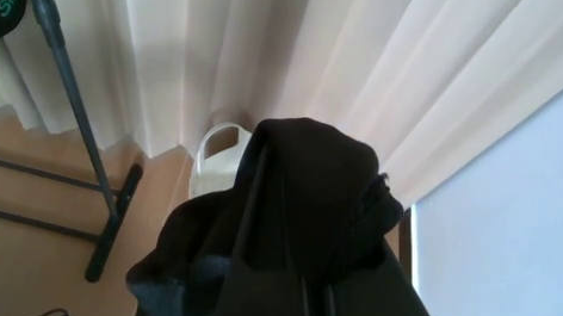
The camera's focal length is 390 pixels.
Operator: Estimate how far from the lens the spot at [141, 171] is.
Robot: roughly 136.0 cm
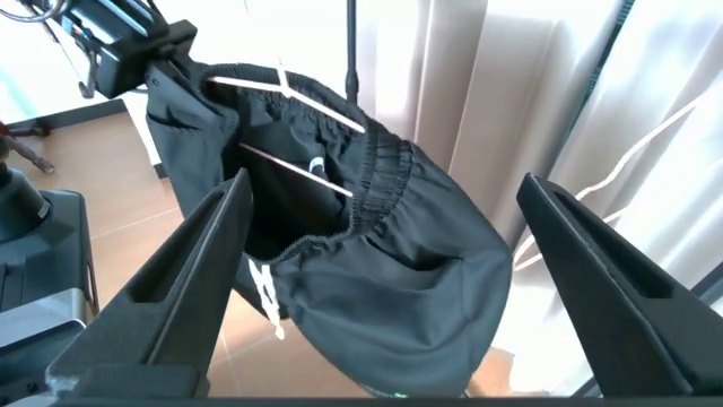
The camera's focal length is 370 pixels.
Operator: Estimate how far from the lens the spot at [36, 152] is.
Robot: roughly 200.3 cm
